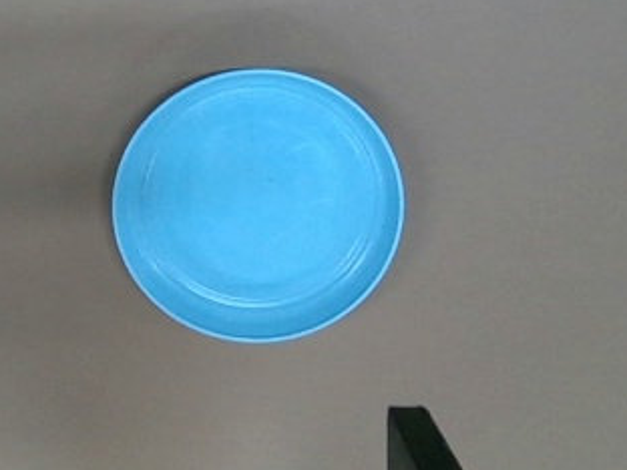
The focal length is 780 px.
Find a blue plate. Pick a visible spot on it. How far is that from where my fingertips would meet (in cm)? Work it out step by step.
Where the fingertips would meet: at (158, 422), depth ~ 16.4 cm
Blue plate: at (260, 197), depth ~ 54.2 cm
Ahead = object depth - fingertip depth = 54.2 - 16.4 = 37.8 cm
Right of the fingertips ~ 4.6 cm
Down from the fingertips ~ -1.9 cm
Total distance = sqrt(ahead**2 + right**2 + down**2) = sqrt(37.8**2 + 4.6**2 + (-1.9)**2) = 38.1 cm
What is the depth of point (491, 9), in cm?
50.9
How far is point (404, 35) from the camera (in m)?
0.516
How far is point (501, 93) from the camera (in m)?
0.524
